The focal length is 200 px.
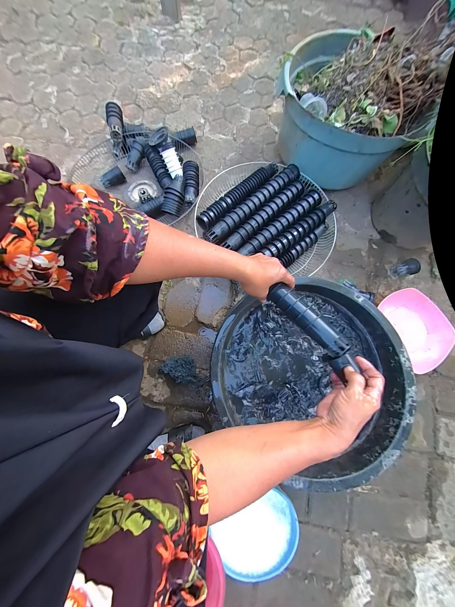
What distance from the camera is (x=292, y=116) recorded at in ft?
1.755

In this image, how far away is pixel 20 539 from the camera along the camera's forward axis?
0.413ft

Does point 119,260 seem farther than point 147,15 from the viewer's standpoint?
No

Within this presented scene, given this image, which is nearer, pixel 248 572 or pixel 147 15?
pixel 248 572

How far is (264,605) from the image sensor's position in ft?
1.649

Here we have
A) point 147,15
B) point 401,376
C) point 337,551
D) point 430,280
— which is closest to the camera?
point 401,376

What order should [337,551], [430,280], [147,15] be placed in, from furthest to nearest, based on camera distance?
[147,15] > [430,280] > [337,551]

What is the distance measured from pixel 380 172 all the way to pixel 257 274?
0.827 metres

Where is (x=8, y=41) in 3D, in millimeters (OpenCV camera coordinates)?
(-933, -1117, 834)

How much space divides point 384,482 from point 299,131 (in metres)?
1.005

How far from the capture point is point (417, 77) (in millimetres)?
506

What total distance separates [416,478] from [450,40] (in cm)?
112.2

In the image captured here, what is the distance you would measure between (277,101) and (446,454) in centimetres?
132.1

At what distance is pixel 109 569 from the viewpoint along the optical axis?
14.3 cm

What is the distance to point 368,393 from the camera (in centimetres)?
29.4

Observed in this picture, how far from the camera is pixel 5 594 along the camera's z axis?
0.105 meters

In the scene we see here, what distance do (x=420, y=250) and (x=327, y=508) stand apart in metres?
0.865

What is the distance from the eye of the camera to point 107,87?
797 millimetres

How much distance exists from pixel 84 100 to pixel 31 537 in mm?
1249

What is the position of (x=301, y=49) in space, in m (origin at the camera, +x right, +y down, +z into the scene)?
(0.215, -0.733, 0.564)

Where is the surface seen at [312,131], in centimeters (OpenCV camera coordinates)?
(23.1, -47.0, 53.4)

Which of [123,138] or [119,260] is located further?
[123,138]

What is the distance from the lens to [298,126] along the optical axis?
21.28 inches
